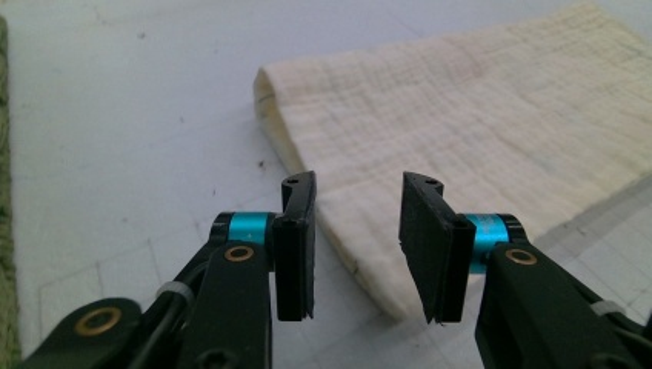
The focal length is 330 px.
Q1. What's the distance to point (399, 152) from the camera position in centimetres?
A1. 18.0 cm

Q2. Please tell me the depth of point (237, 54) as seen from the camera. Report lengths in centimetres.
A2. 23.1 cm

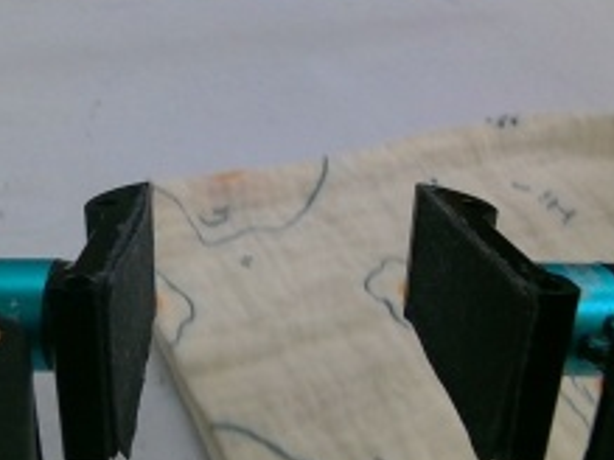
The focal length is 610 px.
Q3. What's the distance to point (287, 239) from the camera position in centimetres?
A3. 20.0 cm

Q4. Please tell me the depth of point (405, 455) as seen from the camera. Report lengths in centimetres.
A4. 16.3 cm

